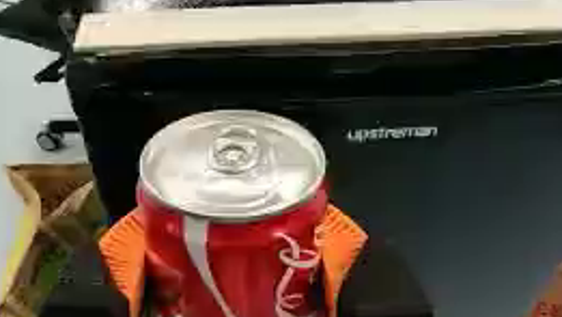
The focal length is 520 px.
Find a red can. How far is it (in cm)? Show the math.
Position in the image: (229, 193)
Opposite edges: (147, 273), (315, 273)
Apparent size = 315 - 147 = 168 px
Physical size ~ 5.0 cm
Depth = focal length * physical size / apparent size = 520 * 5.0 / 168 = 15.5 cm
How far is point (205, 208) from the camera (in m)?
0.138
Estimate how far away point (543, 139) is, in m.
0.412
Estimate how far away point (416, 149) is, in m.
0.407
